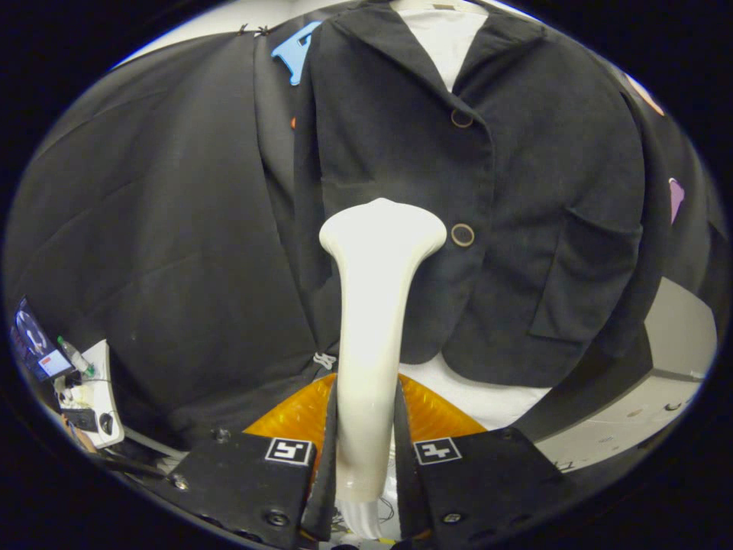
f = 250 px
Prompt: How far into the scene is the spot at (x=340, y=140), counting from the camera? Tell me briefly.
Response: The camera is 9.2 inches from the spot at (x=340, y=140).

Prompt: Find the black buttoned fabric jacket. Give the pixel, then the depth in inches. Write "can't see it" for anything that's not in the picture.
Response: (x=523, y=198), 6.6 inches

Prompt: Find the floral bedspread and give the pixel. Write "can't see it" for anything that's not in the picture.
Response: can't see it

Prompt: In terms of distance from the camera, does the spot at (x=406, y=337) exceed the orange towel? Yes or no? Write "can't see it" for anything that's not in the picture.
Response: can't see it

